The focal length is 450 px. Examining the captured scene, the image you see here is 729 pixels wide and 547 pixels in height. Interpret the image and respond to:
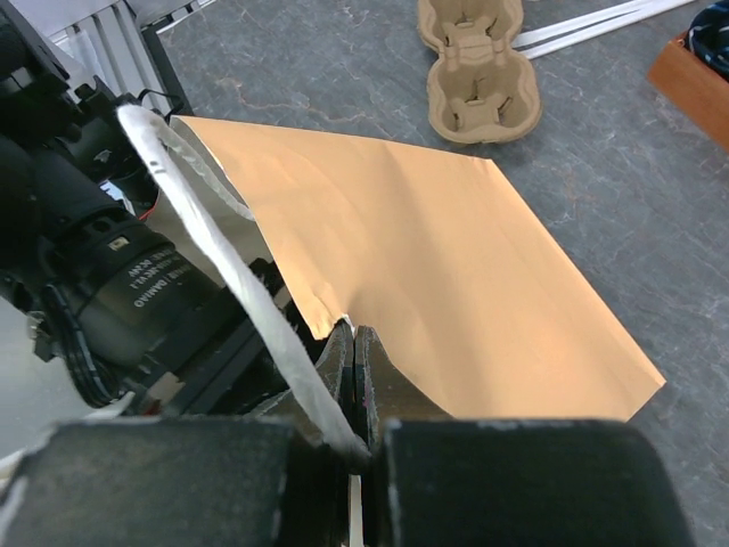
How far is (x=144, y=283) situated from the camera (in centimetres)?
16.4

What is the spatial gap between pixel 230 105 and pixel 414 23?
0.240 meters

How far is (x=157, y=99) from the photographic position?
54.7 cm

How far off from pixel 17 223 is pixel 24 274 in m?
0.026

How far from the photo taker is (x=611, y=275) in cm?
40.4

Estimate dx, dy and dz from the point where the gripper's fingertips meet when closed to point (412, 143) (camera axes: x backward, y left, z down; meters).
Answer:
(-0.327, -0.056, -0.161)

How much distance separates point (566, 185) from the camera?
17.19 inches

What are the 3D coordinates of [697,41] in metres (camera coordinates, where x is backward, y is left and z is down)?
(-0.400, -0.304, -0.211)

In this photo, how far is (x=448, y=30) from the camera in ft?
1.658

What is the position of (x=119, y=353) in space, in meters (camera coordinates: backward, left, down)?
(-0.158, 0.087, 0.028)

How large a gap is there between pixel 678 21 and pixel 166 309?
59.0cm

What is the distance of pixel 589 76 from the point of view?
47.0 cm

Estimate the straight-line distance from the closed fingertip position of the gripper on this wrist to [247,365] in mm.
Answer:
37

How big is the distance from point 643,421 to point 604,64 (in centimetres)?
36.4

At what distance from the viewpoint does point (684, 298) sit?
389 millimetres

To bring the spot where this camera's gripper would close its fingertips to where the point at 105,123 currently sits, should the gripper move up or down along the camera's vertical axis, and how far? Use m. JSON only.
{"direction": "up", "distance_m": 0.148}

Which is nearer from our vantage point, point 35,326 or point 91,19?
point 35,326

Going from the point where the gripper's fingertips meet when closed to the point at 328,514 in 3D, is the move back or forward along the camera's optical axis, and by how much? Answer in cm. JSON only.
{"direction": "back", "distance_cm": 9.0}

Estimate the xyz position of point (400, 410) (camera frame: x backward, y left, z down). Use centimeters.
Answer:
(-7.9, -0.7, 2.4)

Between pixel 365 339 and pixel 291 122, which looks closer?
pixel 365 339

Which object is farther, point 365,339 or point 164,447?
point 365,339

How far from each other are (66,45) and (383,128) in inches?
18.51

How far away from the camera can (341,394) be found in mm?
90

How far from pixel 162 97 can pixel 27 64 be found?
41.3 centimetres

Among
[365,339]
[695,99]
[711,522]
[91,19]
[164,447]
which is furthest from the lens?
[91,19]

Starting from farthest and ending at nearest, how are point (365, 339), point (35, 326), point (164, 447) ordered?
1. point (35, 326)
2. point (365, 339)
3. point (164, 447)

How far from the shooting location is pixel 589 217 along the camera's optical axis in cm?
42.3
